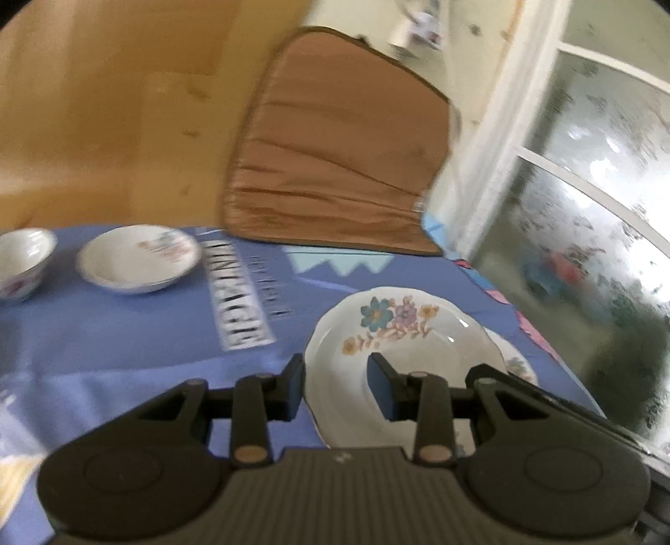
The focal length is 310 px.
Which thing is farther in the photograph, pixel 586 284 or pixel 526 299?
pixel 526 299

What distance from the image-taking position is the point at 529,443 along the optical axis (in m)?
0.05

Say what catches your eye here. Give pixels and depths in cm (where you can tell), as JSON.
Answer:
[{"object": "bowl", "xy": [23, 262]}, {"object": "blue tablecloth", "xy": [126, 336], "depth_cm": 18.2}, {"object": "shallow dish", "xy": [138, 262], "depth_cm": 25.3}]

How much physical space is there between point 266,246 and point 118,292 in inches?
7.21

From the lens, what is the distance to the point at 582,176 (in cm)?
40.7

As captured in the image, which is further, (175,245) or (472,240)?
(472,240)

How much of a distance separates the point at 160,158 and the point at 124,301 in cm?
22.5

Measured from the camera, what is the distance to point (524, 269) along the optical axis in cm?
54.2

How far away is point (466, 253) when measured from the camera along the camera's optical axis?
64.2cm

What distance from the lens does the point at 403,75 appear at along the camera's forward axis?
15.10 inches

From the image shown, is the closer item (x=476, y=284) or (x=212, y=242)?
(x=212, y=242)

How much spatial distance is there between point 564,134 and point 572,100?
0.08 meters

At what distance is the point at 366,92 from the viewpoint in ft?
1.24

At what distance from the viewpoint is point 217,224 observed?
1.254 feet

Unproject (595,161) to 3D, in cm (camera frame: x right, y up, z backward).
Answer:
(44.6, 22.5, -38.0)

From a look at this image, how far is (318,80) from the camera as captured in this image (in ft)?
1.13

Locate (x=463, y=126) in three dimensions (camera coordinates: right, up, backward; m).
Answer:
(0.237, 0.316, -0.520)

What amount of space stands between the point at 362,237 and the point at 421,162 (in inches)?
7.76
